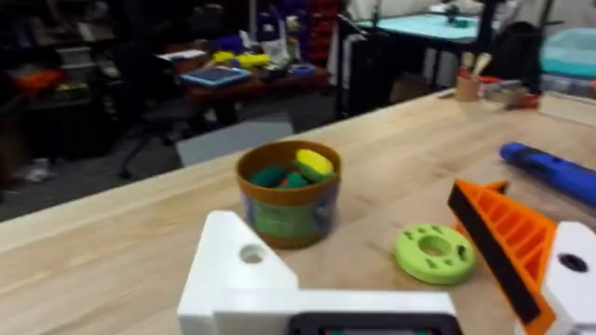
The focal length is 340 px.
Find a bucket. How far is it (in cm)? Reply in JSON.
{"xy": [291, 214], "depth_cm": 40.5}
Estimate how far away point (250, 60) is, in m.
1.817
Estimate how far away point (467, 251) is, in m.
0.386
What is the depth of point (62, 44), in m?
3.489
